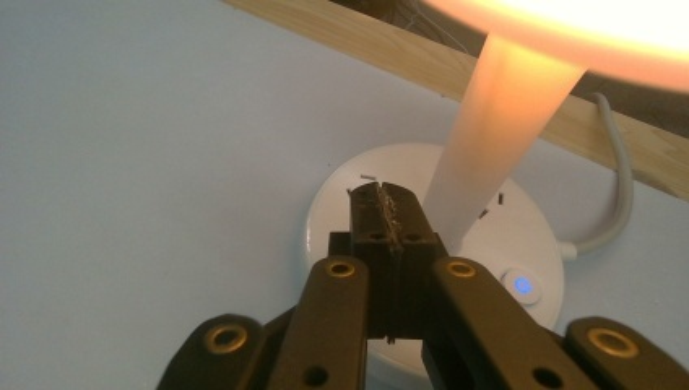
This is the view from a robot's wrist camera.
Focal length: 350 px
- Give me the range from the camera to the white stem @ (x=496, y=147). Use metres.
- Somewhere near 0.096 m.
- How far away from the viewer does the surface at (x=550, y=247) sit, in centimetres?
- It's 15.8 cm away.
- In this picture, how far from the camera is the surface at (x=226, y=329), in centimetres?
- 5.8 cm.
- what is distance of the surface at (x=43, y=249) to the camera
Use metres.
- The depth is 0.171 m.
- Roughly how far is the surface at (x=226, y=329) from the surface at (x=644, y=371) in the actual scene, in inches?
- That's roughly 2.4 in.
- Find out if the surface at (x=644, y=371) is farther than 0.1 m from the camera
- nope
